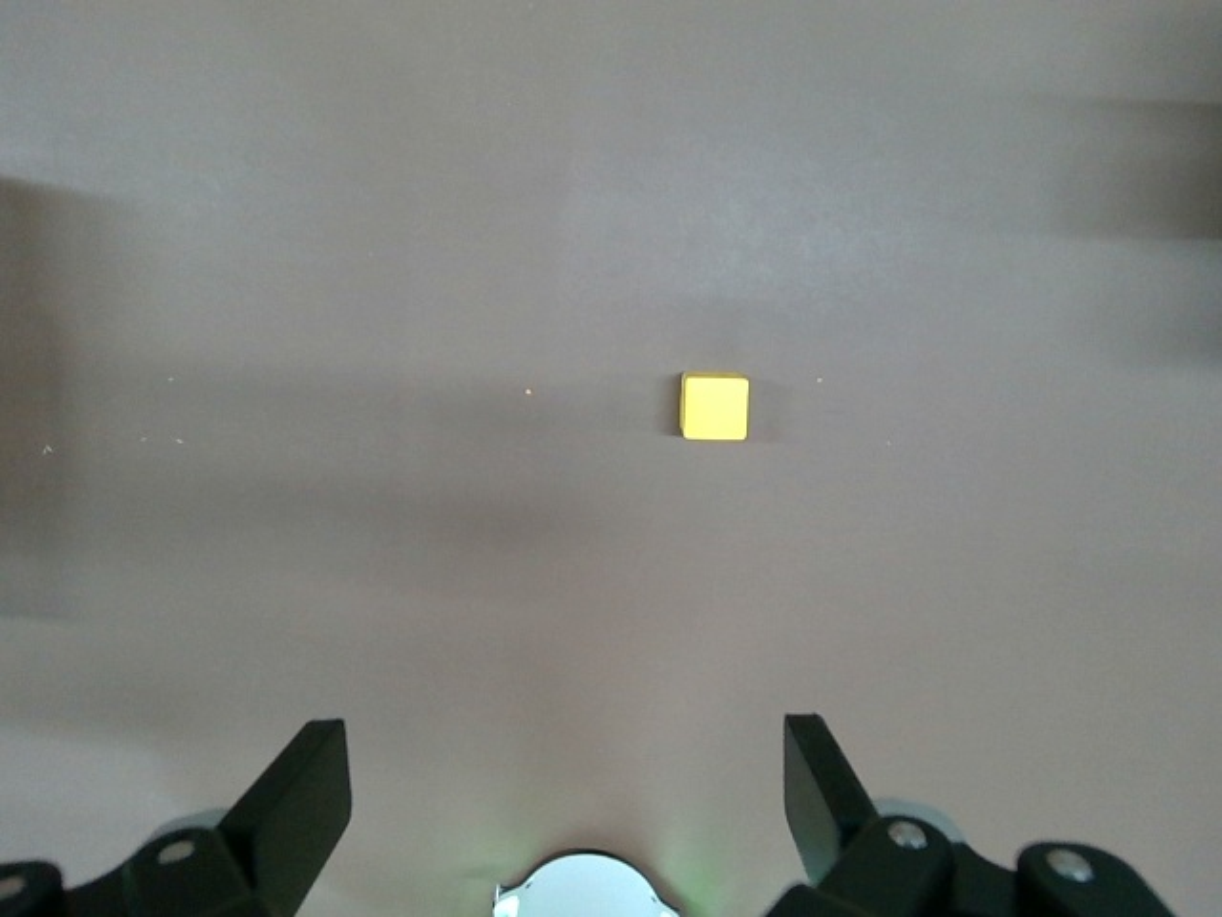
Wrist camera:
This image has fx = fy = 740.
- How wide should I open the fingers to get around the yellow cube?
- Maybe 2.1 in.
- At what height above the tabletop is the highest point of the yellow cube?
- It reaches 2.0 in.
